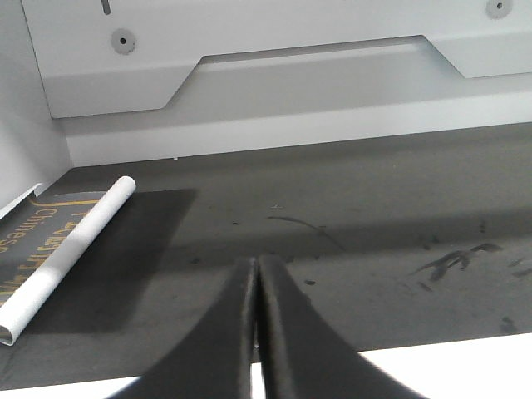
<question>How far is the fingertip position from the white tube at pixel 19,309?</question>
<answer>around 16.0 in</answer>
